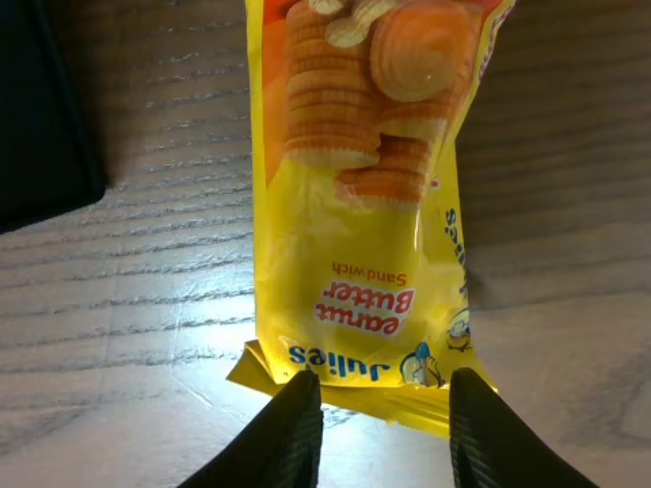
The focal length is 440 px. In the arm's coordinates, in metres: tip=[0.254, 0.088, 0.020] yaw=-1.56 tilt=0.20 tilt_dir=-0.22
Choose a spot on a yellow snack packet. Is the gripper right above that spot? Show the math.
Yellow snack packet: pixel (366, 67)
Spot straight below the gripper: (378, 391)
Offset right in the picture ≈ -0.002 m
Offset up in the picture ≈ 0.069 m
Picture right, in the arm's axes = (cos(yaw), sin(yaw)) = (cos(-1.56), sin(-1.56)) = (0.011, -1.000)
Picture up, in the arm's axes = (-sin(yaw), cos(yaw)) = (1.000, 0.011)
Move = offset right · picture right + offset up · picture up = -0.002 · (0.011, -1.000) + 0.069 · (1.000, 0.011) = (0.069, 0.003) m
Goal = tip + move = (0.254, 0.088) + (0.069, 0.003) = (0.323, 0.091) m
Length of the move = √(0.069² + 0.003²) = 0.069 m
Lined up (within 0.02 m)? 0.069 ≥ 0.02, so no
